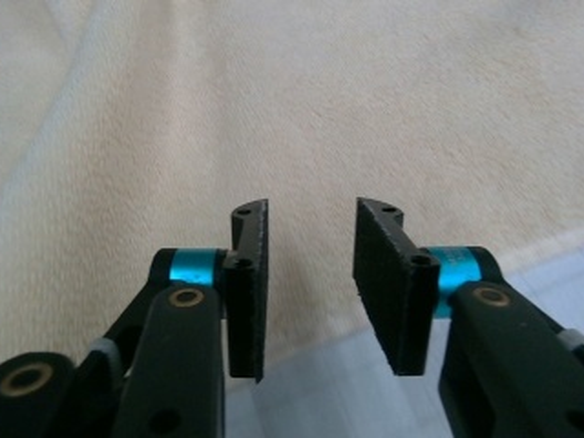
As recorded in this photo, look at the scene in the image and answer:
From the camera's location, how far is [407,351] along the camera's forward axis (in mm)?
79

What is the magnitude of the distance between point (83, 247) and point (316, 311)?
8.6 cm

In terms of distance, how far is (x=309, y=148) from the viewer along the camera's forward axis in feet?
0.530

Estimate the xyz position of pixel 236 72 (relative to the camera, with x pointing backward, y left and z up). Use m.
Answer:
(-0.184, 0.026, 0.069)

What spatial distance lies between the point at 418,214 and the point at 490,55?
0.089 metres

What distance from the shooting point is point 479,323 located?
6.4cm

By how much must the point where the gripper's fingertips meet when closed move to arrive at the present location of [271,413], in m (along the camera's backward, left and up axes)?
(-0.004, 0.009, -0.051)

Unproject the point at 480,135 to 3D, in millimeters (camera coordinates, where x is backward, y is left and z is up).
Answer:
(-158, -74, 33)

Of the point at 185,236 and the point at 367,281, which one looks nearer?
the point at 367,281

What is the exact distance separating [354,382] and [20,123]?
7.14 inches

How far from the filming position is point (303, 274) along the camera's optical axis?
0.138m

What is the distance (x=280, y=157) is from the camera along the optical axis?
0.527 ft

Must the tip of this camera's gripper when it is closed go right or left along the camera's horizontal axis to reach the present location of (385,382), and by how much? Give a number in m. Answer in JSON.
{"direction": "right", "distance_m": 0.024}

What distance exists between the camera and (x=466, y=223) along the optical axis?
0.142 meters

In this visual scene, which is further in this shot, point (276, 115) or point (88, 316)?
point (276, 115)

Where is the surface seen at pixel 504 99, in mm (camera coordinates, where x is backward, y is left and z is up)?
(-167, -87, 49)

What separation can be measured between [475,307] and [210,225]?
0.346ft

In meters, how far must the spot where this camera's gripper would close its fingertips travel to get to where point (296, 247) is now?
0.031

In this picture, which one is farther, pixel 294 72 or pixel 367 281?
pixel 294 72

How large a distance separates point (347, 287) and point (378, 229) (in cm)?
4.6

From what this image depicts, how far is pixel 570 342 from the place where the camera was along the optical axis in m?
0.064

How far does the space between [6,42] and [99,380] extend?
0.721 ft

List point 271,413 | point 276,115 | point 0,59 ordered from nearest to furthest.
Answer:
point 271,413 < point 276,115 < point 0,59

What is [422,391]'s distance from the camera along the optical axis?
0.106 m

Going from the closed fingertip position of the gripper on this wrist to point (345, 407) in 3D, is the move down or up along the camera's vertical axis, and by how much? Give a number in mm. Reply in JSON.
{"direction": "down", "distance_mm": 49}

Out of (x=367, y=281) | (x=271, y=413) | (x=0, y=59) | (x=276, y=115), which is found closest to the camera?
(x=367, y=281)

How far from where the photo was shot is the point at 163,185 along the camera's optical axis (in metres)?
0.163
